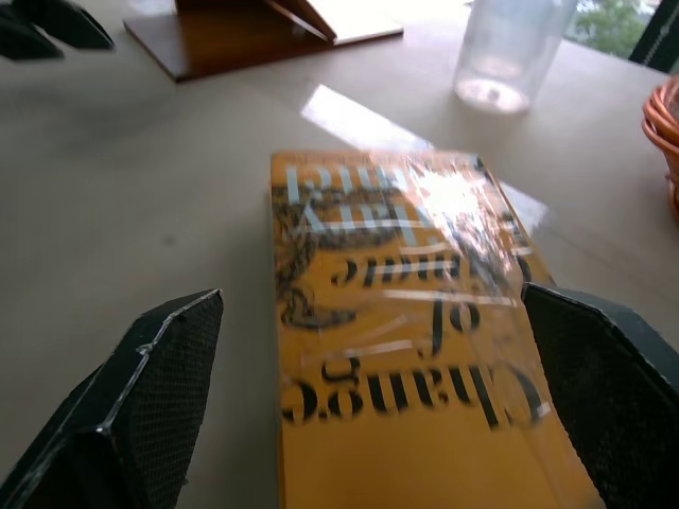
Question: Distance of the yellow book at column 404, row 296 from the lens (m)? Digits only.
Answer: 0.178

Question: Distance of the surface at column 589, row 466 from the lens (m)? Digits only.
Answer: 0.074

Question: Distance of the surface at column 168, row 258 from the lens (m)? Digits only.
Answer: 0.215

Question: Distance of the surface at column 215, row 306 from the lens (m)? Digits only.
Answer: 0.098

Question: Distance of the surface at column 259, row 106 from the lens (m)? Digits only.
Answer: 0.334

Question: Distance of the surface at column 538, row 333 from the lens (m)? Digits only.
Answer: 0.093

